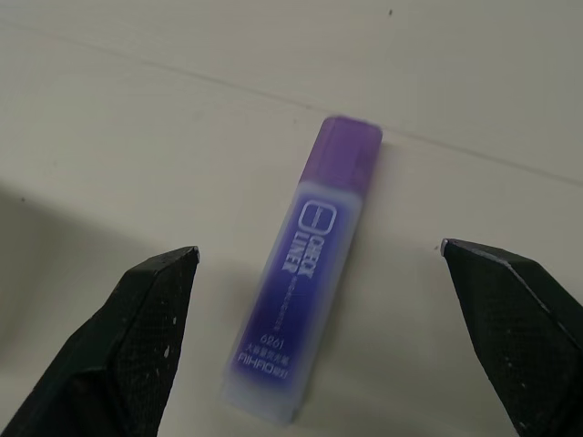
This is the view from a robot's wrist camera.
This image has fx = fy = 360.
> Give me the longest visible dimension of the purple highlighter. Roughly is fine.
12 centimeters
> What is the distance between the camera and the purple highlighter? Roughly is fine.
12 centimeters
